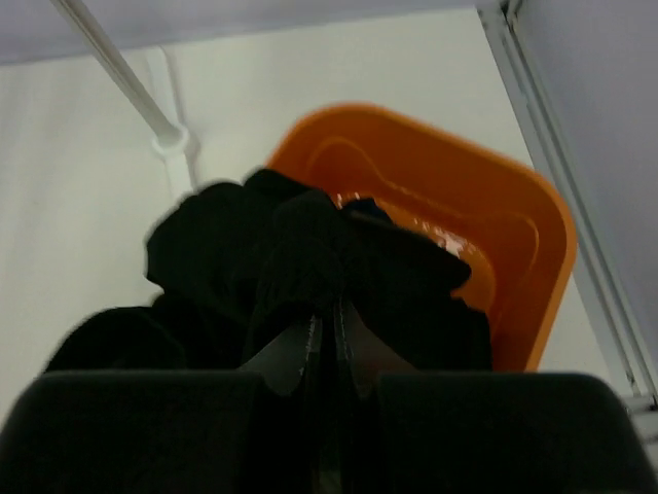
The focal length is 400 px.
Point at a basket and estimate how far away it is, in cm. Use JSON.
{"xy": [483, 221], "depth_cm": 43.5}
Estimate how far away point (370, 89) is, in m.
0.611
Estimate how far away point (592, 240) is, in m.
0.520
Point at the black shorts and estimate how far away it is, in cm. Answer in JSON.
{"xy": [308, 252], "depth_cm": 14.4}
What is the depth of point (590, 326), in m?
0.469
